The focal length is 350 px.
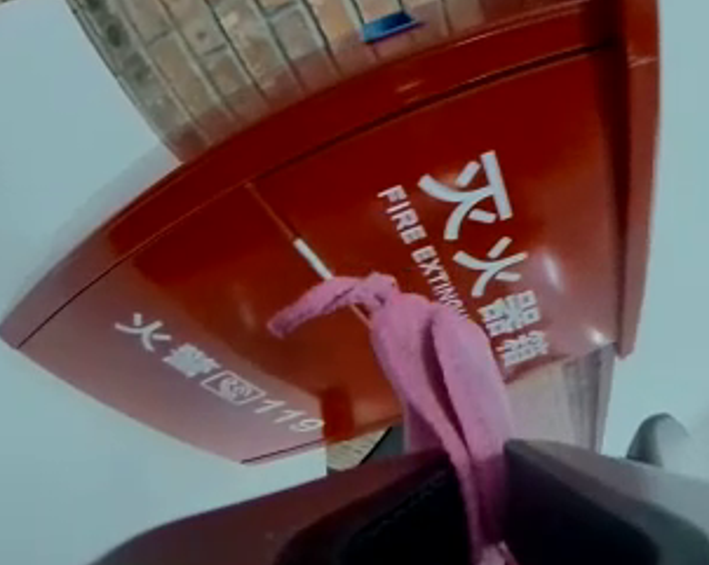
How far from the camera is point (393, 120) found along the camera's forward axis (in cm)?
15.7

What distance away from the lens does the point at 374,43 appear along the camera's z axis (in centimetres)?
17.6

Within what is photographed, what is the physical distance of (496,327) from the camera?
26.2 centimetres

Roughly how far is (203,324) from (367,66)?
0.20 metres

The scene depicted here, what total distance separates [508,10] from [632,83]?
0.235ft

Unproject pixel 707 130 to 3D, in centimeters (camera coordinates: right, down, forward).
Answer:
(54.7, -25.7, 34.8)

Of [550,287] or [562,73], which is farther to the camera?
[550,287]

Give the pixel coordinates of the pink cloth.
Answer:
(442,373)

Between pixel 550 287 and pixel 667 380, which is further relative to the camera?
pixel 667 380

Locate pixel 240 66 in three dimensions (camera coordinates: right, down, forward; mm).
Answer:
(-184, -309, 493)

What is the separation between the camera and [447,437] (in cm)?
9.5

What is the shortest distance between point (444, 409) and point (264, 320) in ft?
0.59

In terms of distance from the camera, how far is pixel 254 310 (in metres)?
0.25

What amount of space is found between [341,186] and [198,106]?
18.92 inches

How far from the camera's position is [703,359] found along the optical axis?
0.96m

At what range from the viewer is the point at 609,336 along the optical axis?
0.28m

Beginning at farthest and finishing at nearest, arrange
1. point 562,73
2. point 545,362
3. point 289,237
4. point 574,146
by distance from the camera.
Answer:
point 545,362 → point 289,237 → point 574,146 → point 562,73

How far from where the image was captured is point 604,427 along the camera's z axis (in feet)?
4.59
